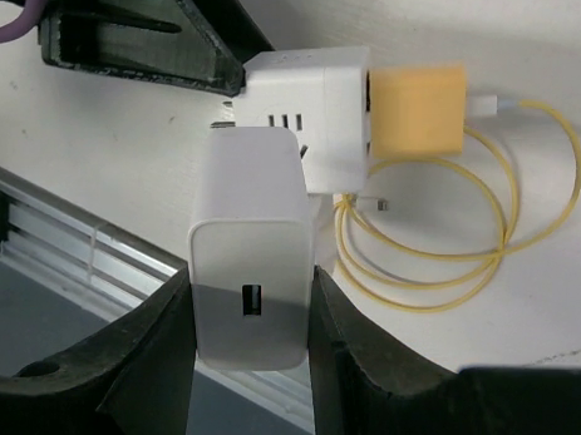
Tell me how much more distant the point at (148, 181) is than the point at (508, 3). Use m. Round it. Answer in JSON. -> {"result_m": 0.13}
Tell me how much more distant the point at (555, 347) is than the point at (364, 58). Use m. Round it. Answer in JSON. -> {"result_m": 0.09}
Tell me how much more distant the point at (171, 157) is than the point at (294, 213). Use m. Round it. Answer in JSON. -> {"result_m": 0.26}
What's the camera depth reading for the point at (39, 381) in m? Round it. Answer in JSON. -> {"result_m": 0.06}
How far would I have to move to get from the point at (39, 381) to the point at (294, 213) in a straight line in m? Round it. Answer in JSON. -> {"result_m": 0.07}
